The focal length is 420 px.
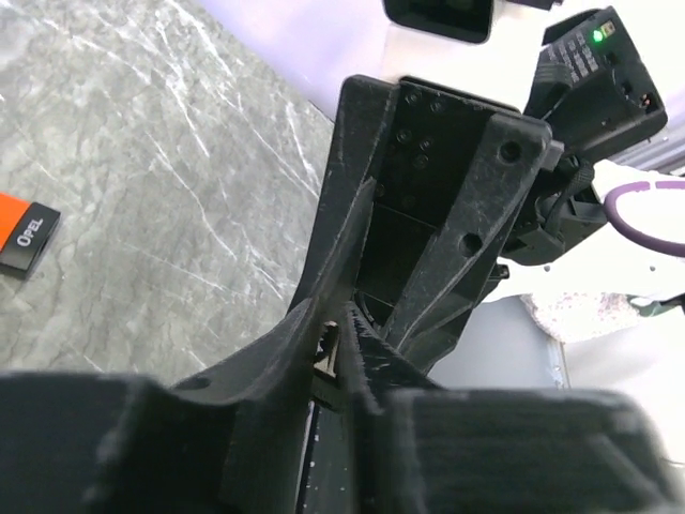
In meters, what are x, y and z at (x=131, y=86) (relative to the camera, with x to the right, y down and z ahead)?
(-0.184, -0.152, 0.364)

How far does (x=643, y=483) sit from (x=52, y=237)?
0.326 metres

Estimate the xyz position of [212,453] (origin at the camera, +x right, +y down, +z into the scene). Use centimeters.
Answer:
(-1.6, 2.4, 5.2)

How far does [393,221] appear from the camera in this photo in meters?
0.164

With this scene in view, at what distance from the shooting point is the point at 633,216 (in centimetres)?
28.3

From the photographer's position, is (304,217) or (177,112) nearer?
(177,112)

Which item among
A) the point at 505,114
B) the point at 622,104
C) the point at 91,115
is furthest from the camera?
the point at 91,115

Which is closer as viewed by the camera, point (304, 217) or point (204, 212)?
point (204, 212)

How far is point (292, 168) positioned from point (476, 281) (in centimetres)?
34.5

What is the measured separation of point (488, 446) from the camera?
1.23 inches

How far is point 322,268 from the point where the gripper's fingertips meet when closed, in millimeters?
16

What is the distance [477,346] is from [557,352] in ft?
0.981

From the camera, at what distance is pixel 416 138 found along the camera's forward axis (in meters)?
0.155

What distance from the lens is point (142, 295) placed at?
30.1 cm

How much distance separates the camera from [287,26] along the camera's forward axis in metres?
0.522

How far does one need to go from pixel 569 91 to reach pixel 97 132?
1.070ft

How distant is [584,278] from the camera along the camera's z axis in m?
0.364

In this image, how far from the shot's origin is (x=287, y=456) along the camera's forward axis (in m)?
0.096

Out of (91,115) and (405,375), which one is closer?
(405,375)

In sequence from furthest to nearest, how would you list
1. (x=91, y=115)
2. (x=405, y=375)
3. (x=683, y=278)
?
(x=683, y=278) > (x=91, y=115) > (x=405, y=375)

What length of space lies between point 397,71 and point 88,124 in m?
0.270

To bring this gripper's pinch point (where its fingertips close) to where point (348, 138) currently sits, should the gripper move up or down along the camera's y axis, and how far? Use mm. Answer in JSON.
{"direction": "up", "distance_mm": 63}

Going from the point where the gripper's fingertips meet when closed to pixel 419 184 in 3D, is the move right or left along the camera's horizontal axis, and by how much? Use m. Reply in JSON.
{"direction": "right", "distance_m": 0.035}

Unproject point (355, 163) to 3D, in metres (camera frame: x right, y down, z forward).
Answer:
(0.006, -0.036, 0.158)

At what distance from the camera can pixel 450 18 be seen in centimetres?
15.1

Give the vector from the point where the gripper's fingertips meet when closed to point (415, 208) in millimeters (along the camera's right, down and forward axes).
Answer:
(34, -37, 9)

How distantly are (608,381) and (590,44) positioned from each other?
1.470m
